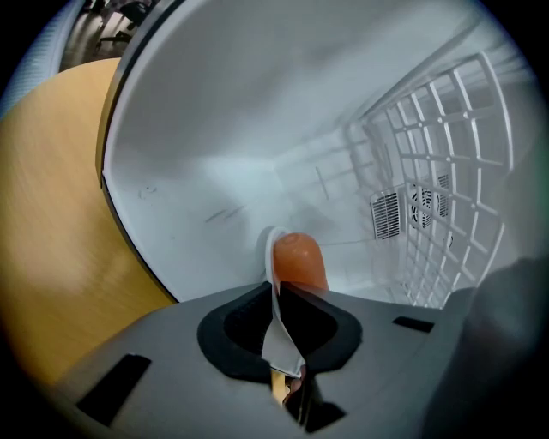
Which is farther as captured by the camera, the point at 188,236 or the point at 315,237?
the point at 315,237

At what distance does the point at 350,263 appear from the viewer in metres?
0.255

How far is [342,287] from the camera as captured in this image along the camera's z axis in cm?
28.5

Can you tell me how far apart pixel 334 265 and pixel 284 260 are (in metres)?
0.205

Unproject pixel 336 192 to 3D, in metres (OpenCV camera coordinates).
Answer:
(0.105, -0.046, 0.206)

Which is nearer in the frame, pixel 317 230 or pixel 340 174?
pixel 340 174

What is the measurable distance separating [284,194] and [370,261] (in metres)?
0.238

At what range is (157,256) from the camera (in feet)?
0.172

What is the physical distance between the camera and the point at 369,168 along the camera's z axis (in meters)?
0.176

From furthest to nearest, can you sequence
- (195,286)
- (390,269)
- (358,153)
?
(390,269)
(358,153)
(195,286)

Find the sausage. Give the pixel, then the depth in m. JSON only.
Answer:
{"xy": [298, 258], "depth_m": 0.115}

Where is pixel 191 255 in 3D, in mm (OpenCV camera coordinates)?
(-50, 22, 68)

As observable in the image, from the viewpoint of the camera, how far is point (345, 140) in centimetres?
16.8

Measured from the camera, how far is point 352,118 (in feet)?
0.475

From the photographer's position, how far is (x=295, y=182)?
0.711 ft

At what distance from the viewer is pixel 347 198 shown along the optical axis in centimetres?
20.6

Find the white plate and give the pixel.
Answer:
(276, 330)

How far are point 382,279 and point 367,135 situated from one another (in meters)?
0.316

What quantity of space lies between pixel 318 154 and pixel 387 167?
11.9 centimetres

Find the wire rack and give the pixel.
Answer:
(446, 197)
